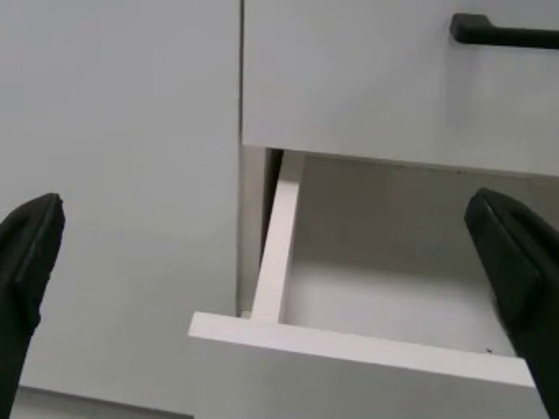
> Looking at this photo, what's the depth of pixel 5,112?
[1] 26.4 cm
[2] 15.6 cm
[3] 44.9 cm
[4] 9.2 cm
3
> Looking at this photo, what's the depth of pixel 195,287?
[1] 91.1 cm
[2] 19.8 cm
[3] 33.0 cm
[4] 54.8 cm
4
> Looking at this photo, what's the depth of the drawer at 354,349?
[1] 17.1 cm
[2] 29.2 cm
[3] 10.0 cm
2
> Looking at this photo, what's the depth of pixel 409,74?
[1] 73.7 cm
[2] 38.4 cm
2
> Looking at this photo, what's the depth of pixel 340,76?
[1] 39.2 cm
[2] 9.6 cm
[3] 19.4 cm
1
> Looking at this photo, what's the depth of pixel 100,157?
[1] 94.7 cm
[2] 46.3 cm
2
